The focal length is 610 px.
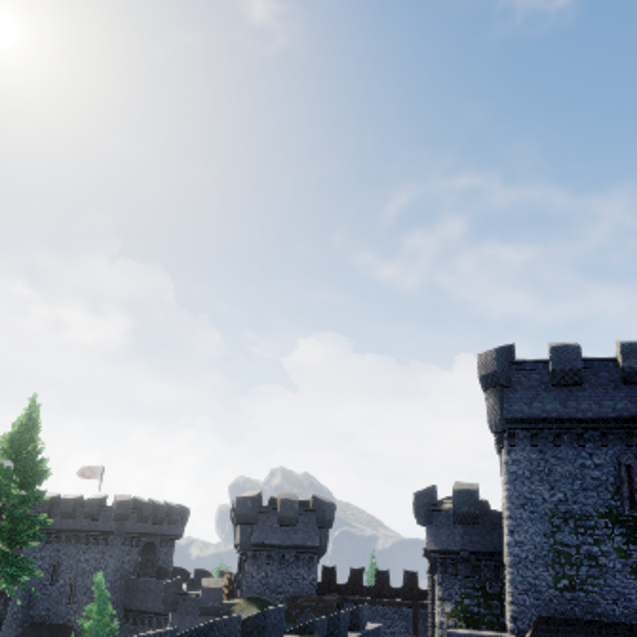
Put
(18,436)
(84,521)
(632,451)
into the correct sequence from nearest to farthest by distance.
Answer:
(632,451) < (18,436) < (84,521)

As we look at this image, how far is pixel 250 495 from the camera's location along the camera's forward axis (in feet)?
136

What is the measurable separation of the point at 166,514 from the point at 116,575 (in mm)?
8114

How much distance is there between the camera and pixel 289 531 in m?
41.4

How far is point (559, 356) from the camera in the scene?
89.9 ft

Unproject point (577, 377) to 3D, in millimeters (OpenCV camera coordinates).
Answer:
(11790, 2791, 26975)

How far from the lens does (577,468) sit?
2626 centimetres

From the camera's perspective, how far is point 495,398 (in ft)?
92.1

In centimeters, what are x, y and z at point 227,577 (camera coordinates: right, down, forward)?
(-687, 1986, 4519)

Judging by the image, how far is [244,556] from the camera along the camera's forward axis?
135 ft

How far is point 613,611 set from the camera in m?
23.8

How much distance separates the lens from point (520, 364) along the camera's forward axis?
28452mm

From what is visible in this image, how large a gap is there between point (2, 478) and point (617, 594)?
2914cm

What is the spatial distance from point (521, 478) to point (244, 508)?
20996mm

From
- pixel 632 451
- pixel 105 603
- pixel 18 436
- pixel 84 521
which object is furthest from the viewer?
pixel 84 521

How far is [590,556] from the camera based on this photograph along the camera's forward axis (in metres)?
24.8

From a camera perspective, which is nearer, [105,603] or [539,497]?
[539,497]

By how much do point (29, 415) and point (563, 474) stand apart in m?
27.5

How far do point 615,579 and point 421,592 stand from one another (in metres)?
19.2

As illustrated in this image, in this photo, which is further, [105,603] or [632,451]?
[105,603]

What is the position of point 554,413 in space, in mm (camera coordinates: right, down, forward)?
(10818, 4456, 27058)

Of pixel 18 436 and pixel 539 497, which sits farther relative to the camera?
pixel 18 436

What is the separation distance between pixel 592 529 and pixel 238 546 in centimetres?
2694
